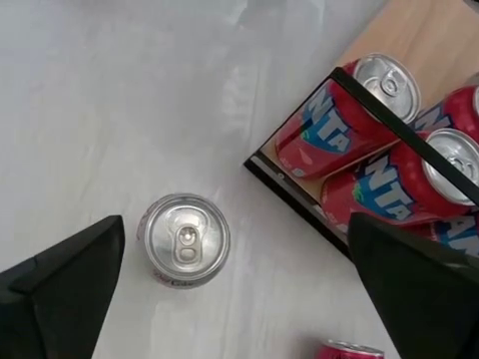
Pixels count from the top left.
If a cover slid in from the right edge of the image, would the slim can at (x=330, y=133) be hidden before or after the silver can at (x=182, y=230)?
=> Before.
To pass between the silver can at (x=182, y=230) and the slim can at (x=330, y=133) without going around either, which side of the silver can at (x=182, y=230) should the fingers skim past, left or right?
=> Right.
